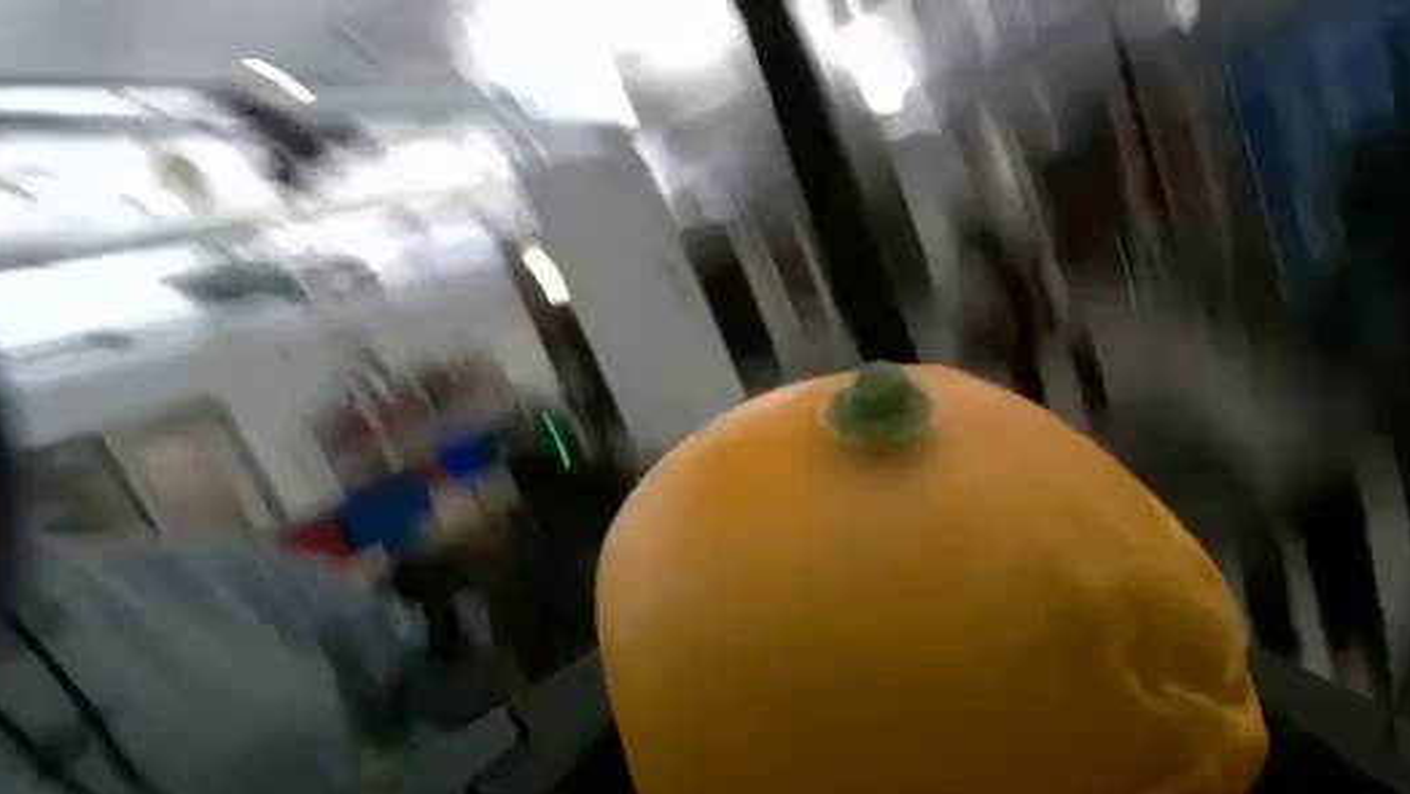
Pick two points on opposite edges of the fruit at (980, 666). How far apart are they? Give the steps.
Physical size ~ 5.3 cm
Opposite edges: (604, 666), (1244, 666)
Apparent size = 1244 - 604 = 640 px
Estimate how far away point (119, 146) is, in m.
3.361
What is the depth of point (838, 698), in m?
0.065
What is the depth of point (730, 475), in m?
0.073
